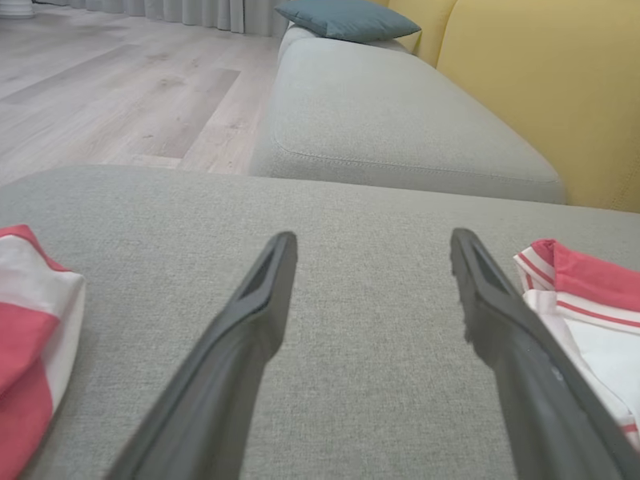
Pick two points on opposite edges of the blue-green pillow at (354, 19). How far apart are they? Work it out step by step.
Actual span ≈ 54.8 cm
Endpoints: (286, 18), (411, 21)
Span in the image = √((411 − 286)² + (21 − 18)²) = 125 px
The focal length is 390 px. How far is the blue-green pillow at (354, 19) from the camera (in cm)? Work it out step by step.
Distance = focal length × actual span / span in the image = 390 × 54.8 / 125 = 171.0 cm
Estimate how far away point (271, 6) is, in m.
3.313
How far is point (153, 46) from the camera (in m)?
2.392
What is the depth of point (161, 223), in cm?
32.7
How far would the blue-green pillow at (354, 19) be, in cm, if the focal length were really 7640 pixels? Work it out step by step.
Distance = focal length × actual span / span in the image = 7640 × 54.8 / 125 = 3349.4 cm
